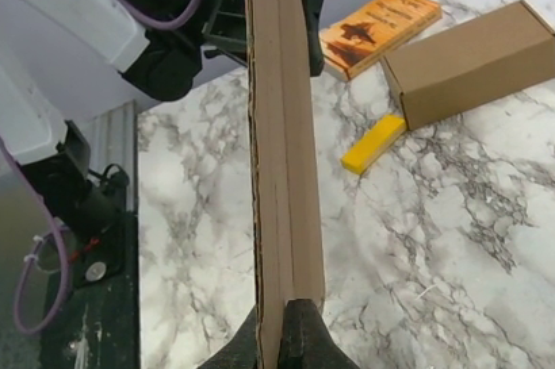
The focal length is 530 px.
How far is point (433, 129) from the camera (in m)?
0.624
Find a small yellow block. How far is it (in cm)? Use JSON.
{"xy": [390, 127], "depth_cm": 62.9}
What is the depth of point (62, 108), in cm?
90.2
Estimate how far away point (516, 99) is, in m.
0.610
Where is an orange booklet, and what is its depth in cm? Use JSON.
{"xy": [398, 12], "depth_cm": 76.5}
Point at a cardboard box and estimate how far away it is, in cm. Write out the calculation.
Position in the image: (494, 56)
Opposite edges: (393, 93), (554, 32)
Size in pixels = √((554 - 393)² + (93 - 32)²) = 172 px
True size ≈ 18.5 cm
Depth = focal length × true size / size in pixels = 530 × 18.5 / 172 = 57.0 cm
